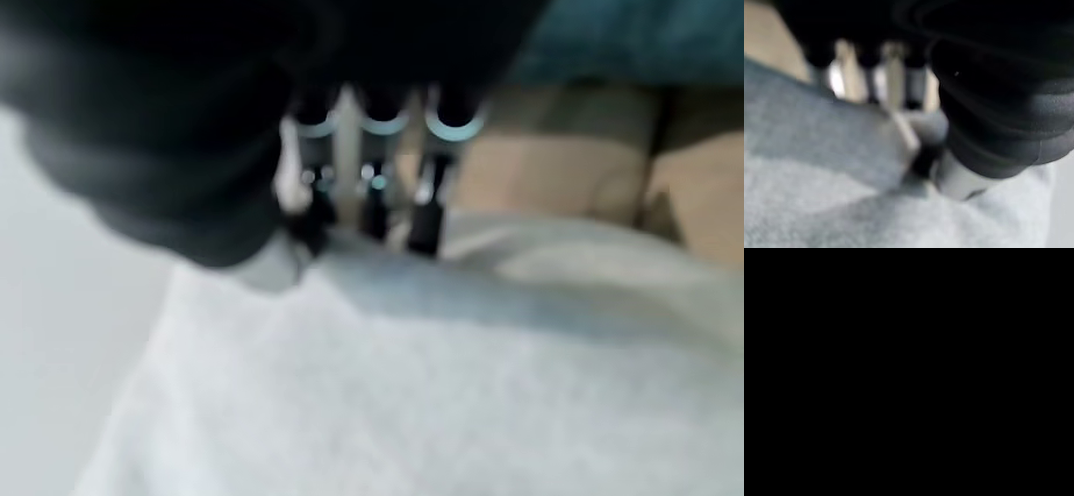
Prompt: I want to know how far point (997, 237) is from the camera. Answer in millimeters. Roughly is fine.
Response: Looks like 101 millimeters.

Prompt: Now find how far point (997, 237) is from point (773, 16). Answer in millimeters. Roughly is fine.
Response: I'd say 161 millimeters.

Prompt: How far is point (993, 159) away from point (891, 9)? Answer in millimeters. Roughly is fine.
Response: Roughly 58 millimeters.

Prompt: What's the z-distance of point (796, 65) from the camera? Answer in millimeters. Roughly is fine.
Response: That's 133 millimeters.

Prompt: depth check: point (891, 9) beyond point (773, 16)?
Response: No.

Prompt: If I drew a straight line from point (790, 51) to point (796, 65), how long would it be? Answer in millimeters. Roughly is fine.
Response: Approximately 9 millimeters.

